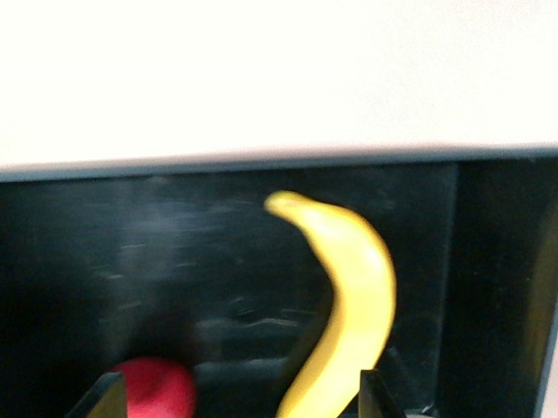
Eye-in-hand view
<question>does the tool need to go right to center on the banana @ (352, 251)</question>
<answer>Yes</answer>
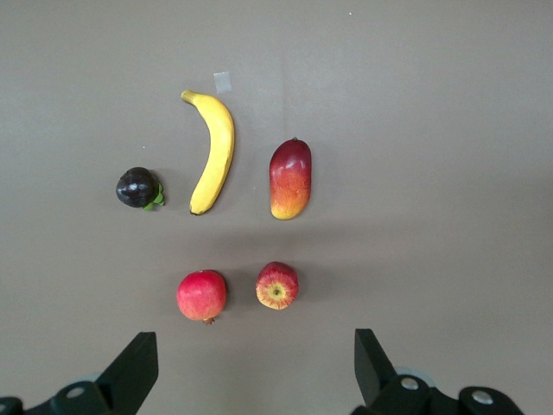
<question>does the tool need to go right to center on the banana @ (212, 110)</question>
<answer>No</answer>
